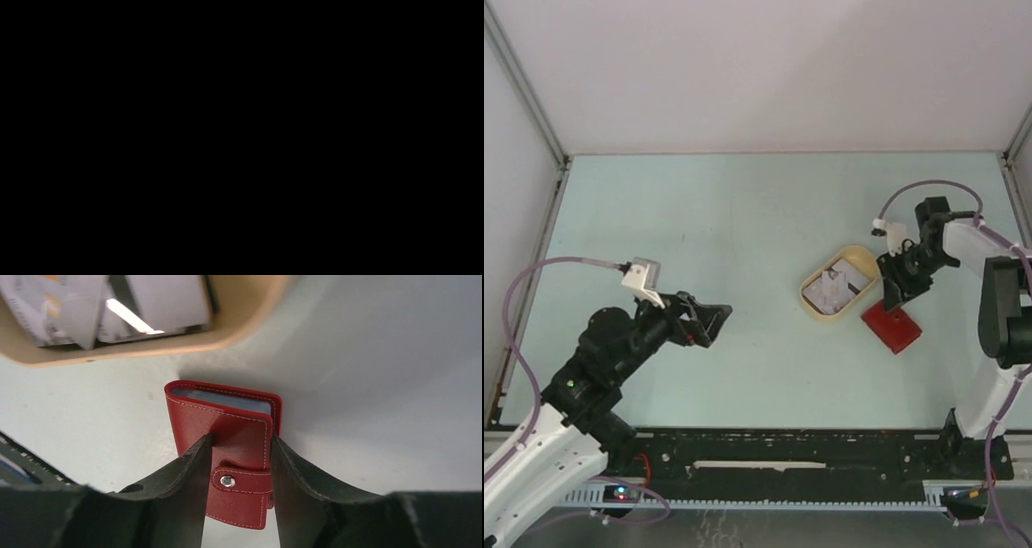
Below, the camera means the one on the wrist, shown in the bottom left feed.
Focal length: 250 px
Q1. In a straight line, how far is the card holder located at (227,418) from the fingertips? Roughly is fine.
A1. About 0.02 m

